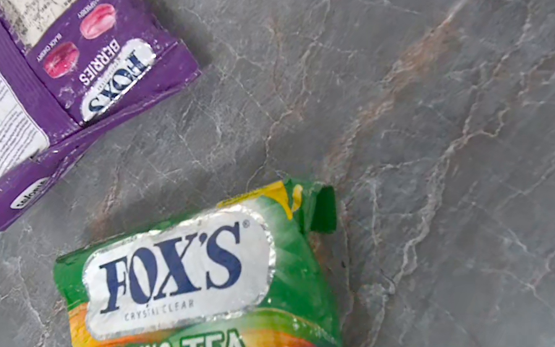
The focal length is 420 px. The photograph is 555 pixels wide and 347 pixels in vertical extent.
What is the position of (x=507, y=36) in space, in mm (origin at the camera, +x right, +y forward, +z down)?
(75, 138, -41)

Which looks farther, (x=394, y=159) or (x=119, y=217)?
(x=119, y=217)

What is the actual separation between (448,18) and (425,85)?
2.2 cm

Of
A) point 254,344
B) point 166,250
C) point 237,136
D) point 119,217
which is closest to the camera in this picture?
point 254,344

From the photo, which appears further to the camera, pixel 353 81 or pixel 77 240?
pixel 77 240

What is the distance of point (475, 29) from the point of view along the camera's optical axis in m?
0.14

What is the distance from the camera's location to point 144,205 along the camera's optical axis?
0.648ft

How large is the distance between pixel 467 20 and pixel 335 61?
4.7 centimetres

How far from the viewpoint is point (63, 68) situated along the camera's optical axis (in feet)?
0.62

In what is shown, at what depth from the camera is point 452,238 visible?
0.457 feet

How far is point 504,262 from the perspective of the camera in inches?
5.21

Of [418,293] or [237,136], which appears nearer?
[418,293]

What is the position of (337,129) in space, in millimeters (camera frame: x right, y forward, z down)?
(23, 160, -15)

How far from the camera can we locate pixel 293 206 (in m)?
0.14

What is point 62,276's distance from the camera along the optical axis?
184 millimetres

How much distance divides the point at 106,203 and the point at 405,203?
5.64 inches

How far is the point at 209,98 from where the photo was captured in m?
0.19

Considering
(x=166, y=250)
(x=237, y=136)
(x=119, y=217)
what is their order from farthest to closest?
(x=119, y=217), (x=237, y=136), (x=166, y=250)

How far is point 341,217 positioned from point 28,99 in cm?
15.0

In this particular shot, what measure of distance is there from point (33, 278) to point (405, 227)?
0.20m

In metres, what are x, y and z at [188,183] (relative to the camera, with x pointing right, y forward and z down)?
(-0.040, 0.188, 0.004)

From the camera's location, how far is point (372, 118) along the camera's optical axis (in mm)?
154
